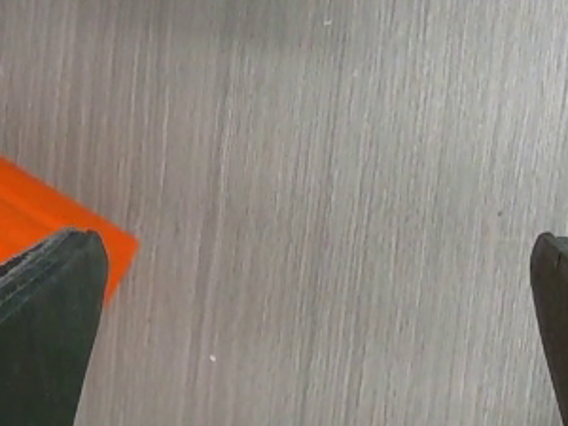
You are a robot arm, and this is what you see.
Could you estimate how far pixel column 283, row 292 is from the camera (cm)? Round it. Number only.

43

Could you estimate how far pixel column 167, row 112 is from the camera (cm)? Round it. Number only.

44

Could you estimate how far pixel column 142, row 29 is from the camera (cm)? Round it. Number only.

43

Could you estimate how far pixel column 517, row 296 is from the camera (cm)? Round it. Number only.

41

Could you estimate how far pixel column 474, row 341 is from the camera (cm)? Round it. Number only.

41

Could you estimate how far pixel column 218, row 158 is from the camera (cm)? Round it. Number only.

43

